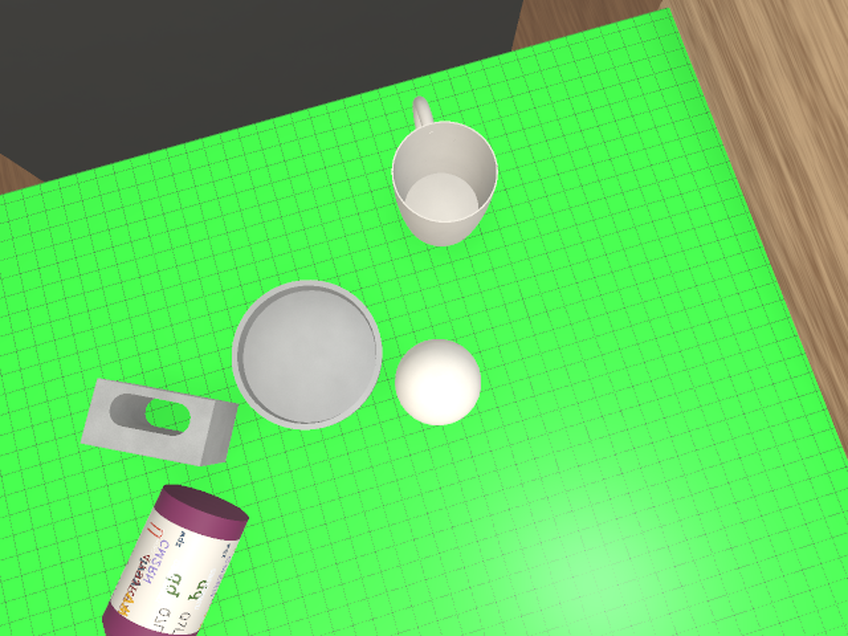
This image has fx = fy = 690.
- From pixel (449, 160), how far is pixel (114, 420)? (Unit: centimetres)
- ~33 centimeters.
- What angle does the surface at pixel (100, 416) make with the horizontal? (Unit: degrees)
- ~0 deg.
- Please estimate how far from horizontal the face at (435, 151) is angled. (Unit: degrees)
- ~86 deg.
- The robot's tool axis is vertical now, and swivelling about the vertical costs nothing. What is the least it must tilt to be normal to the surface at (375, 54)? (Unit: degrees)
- ~90 deg.
